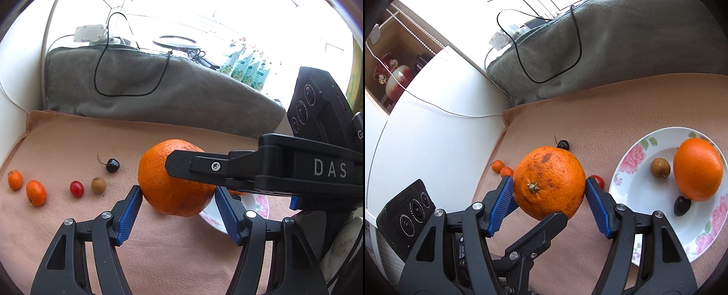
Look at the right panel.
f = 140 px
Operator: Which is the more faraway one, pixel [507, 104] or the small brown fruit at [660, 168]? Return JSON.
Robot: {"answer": "pixel [507, 104]"}
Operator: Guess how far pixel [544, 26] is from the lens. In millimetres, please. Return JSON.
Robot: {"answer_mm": 210}
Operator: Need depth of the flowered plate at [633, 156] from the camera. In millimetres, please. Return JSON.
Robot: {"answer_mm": 161}
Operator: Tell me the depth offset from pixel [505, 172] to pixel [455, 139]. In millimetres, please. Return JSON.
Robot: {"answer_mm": 47}
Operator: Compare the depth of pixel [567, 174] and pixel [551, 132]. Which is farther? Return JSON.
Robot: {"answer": "pixel [551, 132]"}
